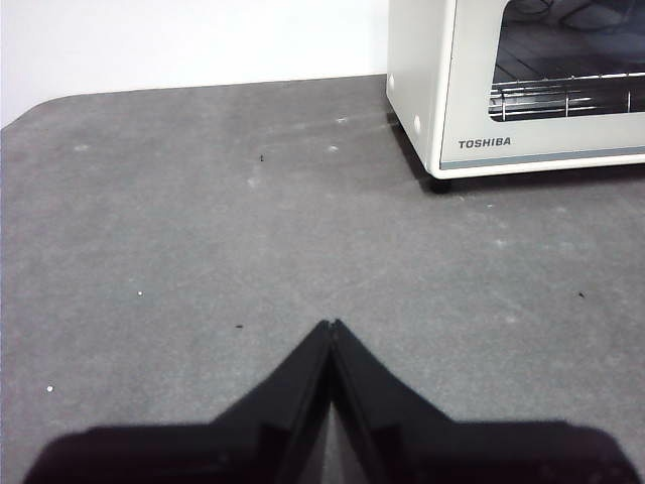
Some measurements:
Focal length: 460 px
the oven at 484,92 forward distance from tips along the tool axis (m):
0.244
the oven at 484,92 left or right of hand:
right
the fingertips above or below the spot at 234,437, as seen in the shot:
above
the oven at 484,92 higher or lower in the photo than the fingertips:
higher
